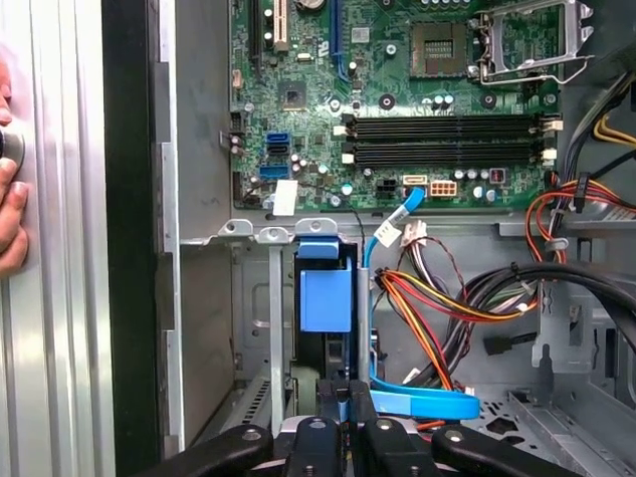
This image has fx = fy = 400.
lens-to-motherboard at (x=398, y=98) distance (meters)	0.30
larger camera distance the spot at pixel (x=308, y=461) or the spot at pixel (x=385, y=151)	spot at pixel (x=385, y=151)
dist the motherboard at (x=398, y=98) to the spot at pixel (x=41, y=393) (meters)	0.39
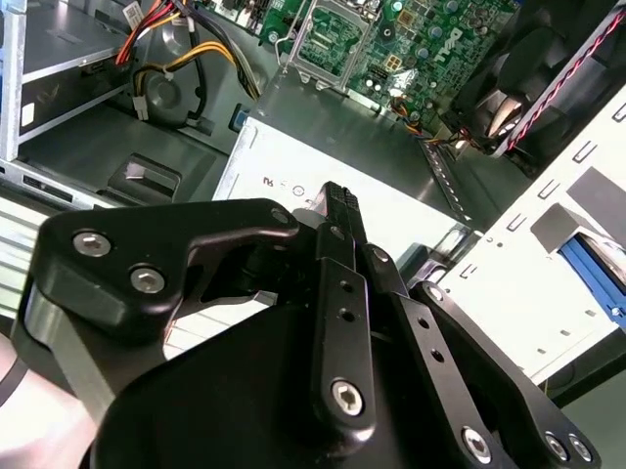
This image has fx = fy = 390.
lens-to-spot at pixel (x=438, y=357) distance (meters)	0.09
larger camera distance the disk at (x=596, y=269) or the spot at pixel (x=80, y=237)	disk at (x=596, y=269)
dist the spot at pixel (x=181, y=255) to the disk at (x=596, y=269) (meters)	0.36
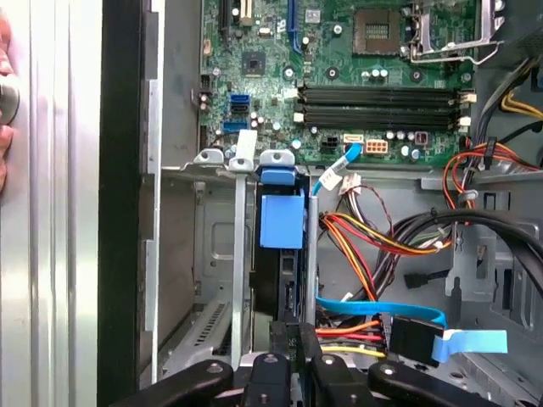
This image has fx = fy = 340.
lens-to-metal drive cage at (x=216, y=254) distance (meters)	0.33
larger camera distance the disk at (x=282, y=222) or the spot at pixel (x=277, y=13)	spot at pixel (x=277, y=13)
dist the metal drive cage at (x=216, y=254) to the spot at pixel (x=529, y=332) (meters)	0.25
